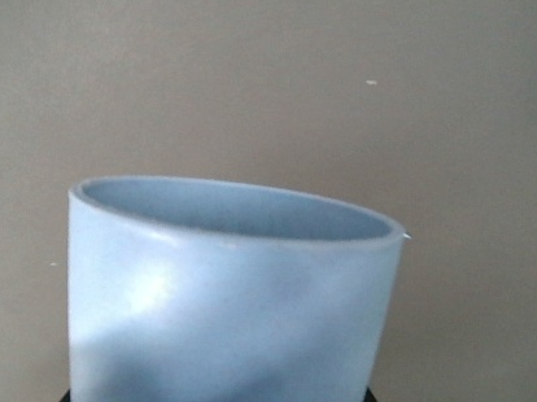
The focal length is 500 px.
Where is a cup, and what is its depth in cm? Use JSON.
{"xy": [230, 301], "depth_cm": 9.0}
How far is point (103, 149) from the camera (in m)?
0.507
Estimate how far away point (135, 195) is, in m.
0.147
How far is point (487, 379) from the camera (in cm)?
54.5
